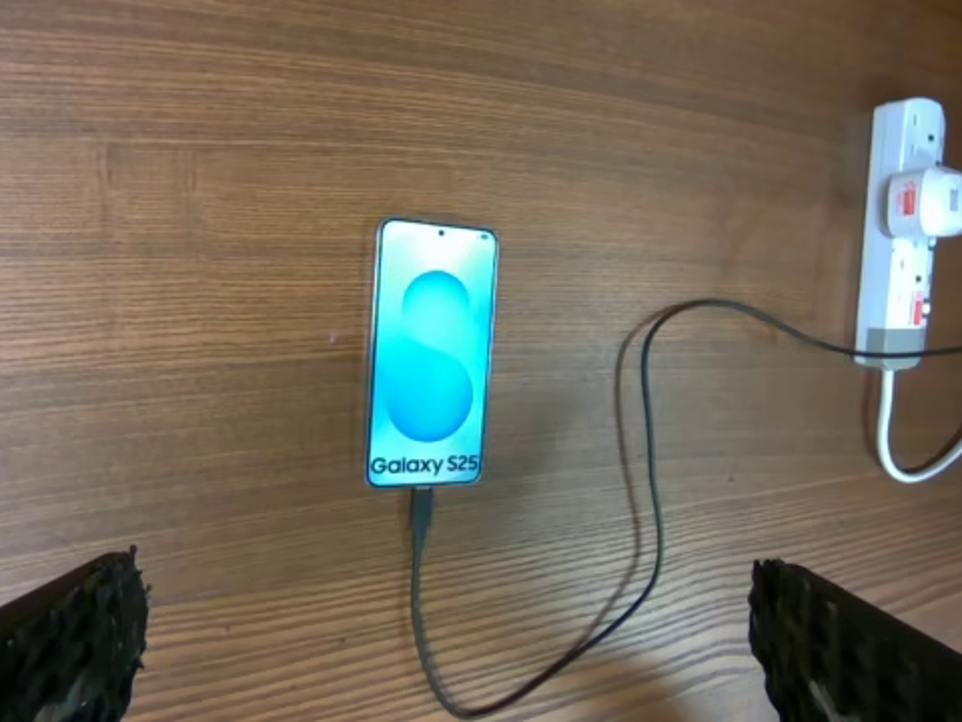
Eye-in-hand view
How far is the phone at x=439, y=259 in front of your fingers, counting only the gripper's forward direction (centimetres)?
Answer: 27.4 centimeters
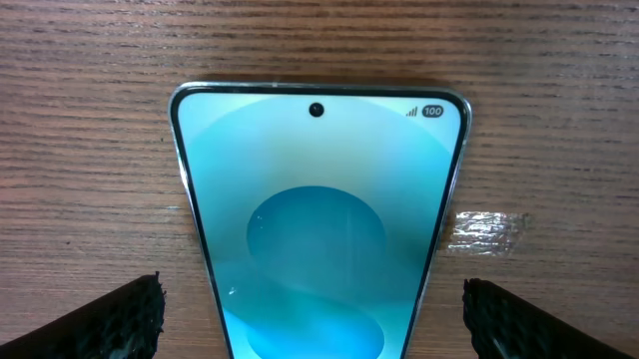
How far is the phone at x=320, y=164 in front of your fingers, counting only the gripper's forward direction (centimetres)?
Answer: 0.6 centimeters
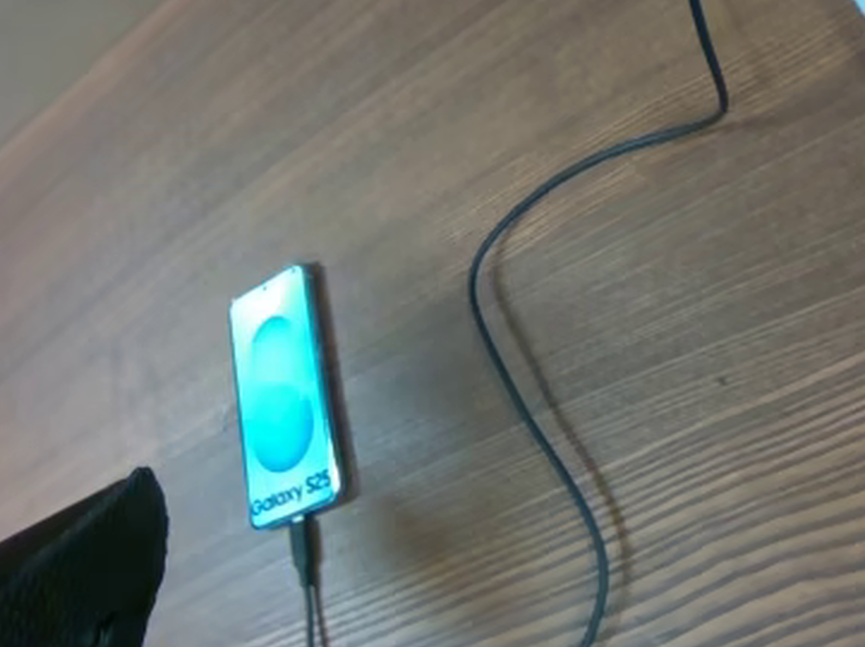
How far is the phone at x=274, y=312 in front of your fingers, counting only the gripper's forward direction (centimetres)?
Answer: 34.2 centimeters
